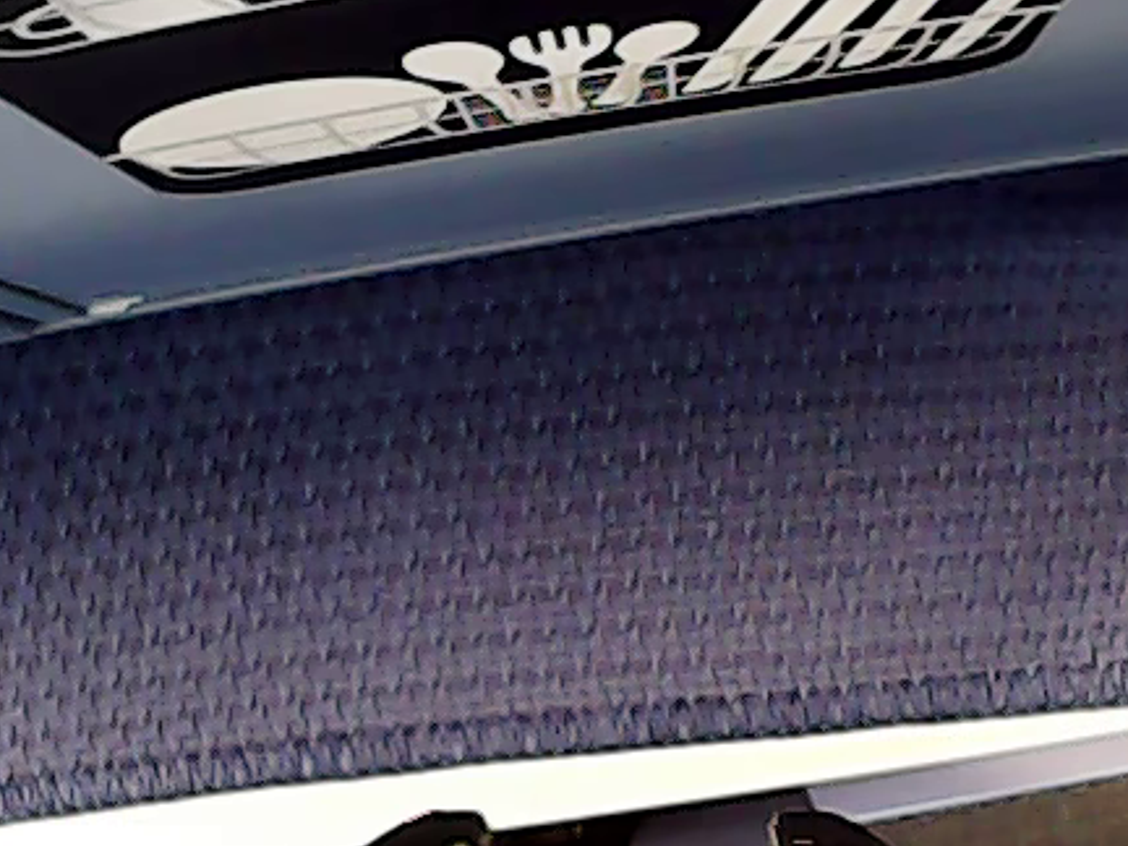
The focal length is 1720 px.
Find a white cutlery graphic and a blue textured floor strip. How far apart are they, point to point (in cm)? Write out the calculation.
White cutlery graphic: at (646, 48), depth ≈ 19.6 cm
Blue textured floor strip: at (949, 453), depth ≈ 28.6 cm
Gap across the image ≈ 6.8 cm
Depth gap = 28.6 - 19.6 = 9.0 cm
Distance = √(gap across the image² + depth gap²) = √(6.8² + 9.0²) = 11.3 cm
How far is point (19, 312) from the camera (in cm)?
26.8
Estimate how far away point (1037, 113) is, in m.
0.25
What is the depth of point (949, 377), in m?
0.28
